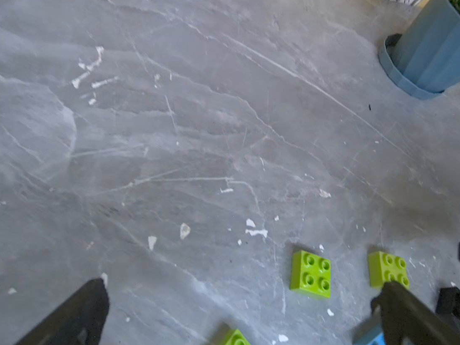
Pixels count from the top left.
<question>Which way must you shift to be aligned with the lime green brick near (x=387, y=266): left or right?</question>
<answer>right</answer>
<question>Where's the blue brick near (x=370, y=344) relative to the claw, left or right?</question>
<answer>right</answer>
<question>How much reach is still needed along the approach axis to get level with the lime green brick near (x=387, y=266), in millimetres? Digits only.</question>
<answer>140</answer>
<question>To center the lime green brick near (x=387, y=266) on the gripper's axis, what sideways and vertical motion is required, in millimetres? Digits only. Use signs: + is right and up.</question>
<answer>[156, -154]</answer>
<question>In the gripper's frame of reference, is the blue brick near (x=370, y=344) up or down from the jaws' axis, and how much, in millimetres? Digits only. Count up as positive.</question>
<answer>-175</answer>
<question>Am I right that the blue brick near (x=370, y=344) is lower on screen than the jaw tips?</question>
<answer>yes</answer>
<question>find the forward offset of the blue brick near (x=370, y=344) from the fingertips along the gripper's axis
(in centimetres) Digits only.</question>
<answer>8.0</answer>
